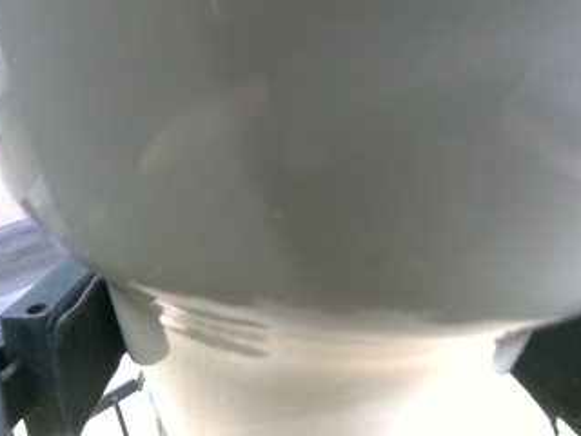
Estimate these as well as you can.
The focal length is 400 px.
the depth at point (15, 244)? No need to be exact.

169 cm

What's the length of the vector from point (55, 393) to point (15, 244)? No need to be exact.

201 cm

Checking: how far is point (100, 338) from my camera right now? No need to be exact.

8 cm

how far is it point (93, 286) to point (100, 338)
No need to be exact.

1 cm

